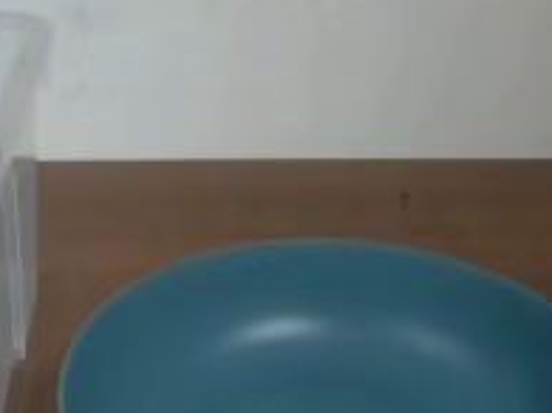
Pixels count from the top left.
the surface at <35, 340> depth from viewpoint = 0.425 m
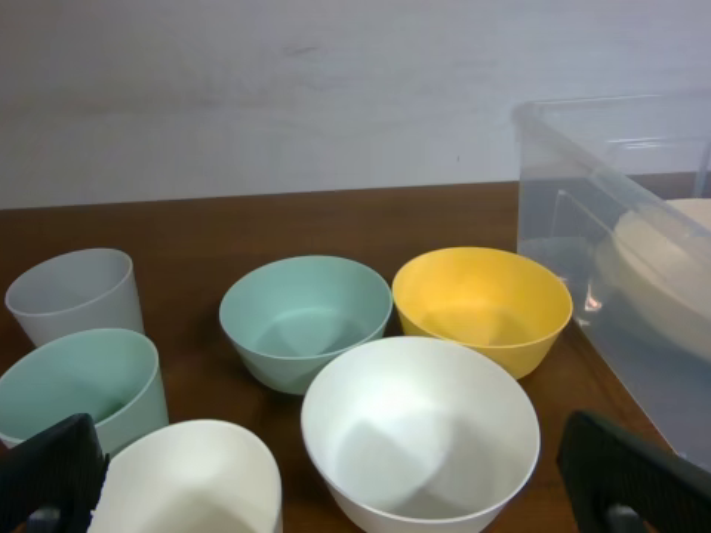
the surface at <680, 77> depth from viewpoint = 0.558 m
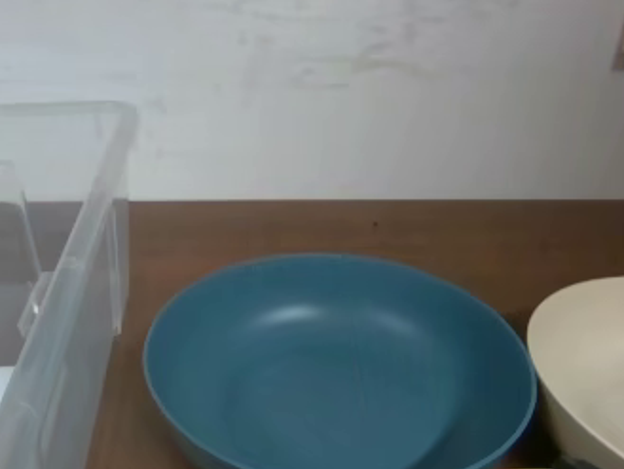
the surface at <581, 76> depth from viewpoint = 0.594 m
